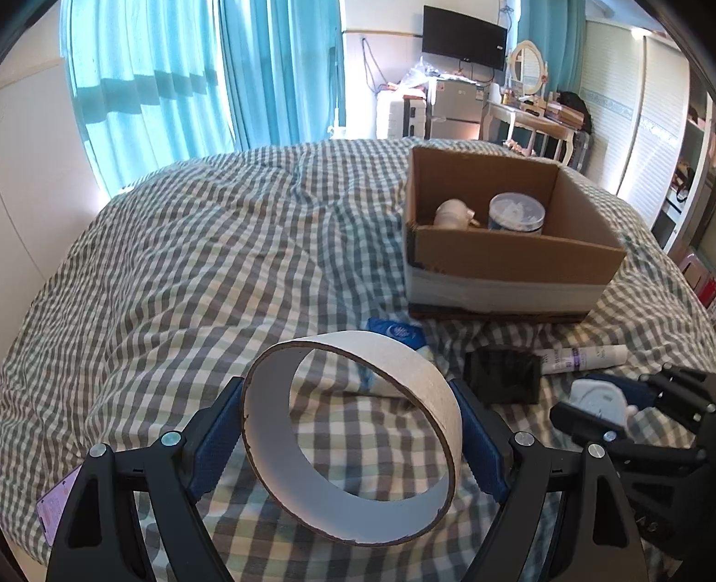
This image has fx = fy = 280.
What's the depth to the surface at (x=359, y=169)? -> 48.9 centimetres
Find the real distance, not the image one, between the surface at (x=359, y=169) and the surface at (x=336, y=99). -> 191.5 centimetres
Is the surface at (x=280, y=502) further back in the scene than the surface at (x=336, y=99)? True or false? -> false
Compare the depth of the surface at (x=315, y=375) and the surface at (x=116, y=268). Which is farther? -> the surface at (x=116, y=268)
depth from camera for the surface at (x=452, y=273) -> 22.5 centimetres
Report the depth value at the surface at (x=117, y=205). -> 46.1 centimetres
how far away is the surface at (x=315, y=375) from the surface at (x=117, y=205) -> 65.6 centimetres
